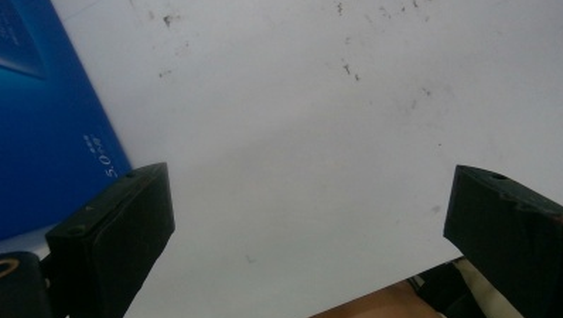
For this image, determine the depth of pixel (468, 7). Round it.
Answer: 22cm
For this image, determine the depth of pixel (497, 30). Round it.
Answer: 22cm
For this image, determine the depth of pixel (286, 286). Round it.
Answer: 24cm
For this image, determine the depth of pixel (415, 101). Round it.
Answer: 23cm
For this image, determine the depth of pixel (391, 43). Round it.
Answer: 23cm
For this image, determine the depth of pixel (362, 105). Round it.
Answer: 23cm
